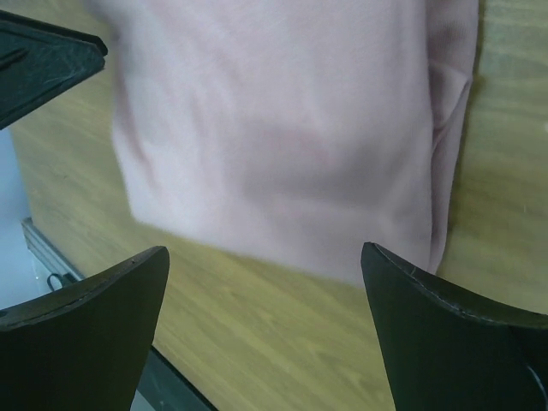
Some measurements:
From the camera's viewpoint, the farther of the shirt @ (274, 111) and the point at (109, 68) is the point at (109, 68).
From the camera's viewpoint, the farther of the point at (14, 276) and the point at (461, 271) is the point at (14, 276).
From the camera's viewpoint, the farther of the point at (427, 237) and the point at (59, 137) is the point at (59, 137).
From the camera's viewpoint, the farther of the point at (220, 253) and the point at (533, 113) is the point at (220, 253).
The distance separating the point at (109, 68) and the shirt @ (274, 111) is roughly 21.1 centimeters.
